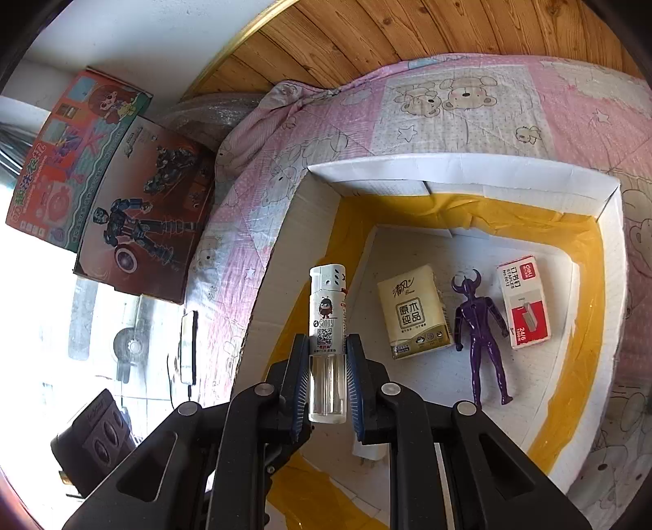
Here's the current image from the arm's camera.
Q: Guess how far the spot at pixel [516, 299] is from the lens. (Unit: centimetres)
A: 15.8 centimetres
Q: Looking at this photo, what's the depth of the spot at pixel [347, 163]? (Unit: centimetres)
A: 16.3 centimetres
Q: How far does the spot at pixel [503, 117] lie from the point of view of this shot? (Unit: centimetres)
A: 20.0 centimetres
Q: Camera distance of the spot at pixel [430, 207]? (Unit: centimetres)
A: 17.9 centimetres
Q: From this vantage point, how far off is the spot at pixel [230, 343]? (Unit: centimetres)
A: 40.7 centimetres
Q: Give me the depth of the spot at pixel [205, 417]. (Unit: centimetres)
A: 6.7 centimetres
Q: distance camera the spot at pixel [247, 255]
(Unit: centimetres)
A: 43.5 centimetres
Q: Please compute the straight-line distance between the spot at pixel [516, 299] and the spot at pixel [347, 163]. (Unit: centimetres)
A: 16.9 centimetres
